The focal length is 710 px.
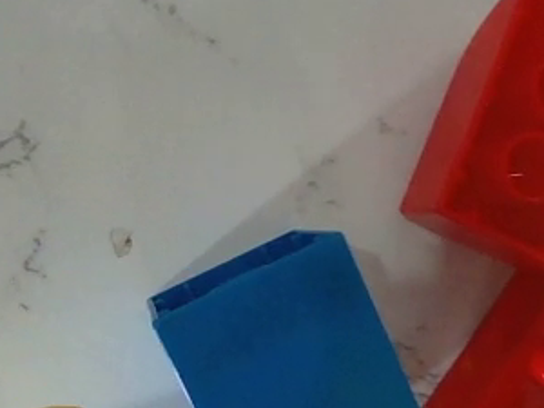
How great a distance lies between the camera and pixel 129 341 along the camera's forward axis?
133mm

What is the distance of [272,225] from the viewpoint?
0.456 feet

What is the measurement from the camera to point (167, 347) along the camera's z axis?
104 millimetres

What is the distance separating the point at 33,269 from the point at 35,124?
2.6 cm

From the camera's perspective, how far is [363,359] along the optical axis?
0.109 metres

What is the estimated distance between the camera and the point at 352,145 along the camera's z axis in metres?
0.143

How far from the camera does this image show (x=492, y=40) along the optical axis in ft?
0.426

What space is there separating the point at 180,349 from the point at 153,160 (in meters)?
0.044

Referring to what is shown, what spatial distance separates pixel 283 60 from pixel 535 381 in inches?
3.06

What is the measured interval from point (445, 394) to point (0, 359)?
0.084 meters

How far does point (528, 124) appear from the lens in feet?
0.416

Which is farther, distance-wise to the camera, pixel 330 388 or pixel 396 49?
pixel 396 49

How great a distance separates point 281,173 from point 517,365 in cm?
5.8

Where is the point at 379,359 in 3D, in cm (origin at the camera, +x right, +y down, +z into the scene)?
(1.7, 2.4, 10.9)

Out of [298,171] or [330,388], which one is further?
[298,171]

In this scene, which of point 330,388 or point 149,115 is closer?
point 330,388

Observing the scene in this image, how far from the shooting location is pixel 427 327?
14.4 cm

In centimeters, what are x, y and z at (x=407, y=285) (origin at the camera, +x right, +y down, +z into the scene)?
(2.8, 1.7, 14.4)

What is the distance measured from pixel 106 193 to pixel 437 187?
0.060m

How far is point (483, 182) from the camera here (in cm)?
12.3

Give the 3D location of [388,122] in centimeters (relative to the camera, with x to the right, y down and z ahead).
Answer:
(2.4, -1.7, 14.4)
